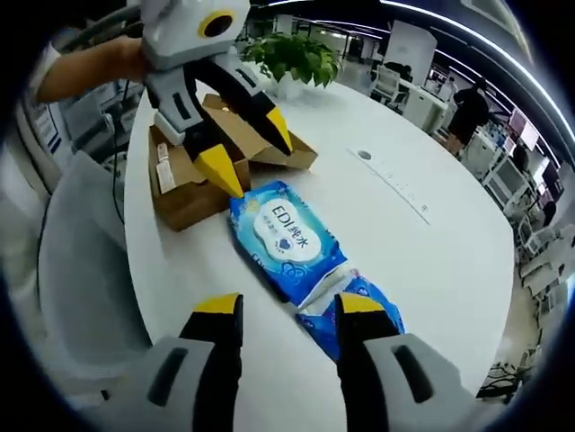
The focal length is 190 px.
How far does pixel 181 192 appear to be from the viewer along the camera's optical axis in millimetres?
238

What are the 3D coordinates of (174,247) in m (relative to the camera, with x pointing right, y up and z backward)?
(-0.188, -0.058, -0.270)

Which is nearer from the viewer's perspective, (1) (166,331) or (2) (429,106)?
(1) (166,331)

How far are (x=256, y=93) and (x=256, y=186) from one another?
0.730 ft

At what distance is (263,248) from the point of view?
0.823 ft

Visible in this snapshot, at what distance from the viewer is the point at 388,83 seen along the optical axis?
2.237 metres

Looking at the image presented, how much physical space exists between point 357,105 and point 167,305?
37.86 inches

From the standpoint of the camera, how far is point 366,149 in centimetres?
49.2

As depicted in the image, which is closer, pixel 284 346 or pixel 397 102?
pixel 284 346

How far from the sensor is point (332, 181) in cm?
39.4

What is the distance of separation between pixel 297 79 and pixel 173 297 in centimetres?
78.1

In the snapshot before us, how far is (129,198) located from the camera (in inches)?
12.56

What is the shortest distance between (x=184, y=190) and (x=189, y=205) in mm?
33

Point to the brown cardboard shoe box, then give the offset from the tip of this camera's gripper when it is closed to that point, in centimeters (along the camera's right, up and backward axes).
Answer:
[193,184], offset (-14.6, 9.5, -11.6)

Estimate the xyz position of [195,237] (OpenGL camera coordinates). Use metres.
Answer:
(-0.154, -0.040, -0.286)

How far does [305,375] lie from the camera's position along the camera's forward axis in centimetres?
17.8

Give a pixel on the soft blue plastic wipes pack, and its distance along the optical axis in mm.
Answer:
(289,241), 257 mm

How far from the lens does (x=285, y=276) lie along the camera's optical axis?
0.754ft

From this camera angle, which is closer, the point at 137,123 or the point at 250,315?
the point at 250,315

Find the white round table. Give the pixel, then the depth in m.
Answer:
(431, 243), 0.317 m

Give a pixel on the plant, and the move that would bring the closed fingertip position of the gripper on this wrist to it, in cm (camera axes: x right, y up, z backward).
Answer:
(292, 56), offset (0.4, 61.0, -37.5)
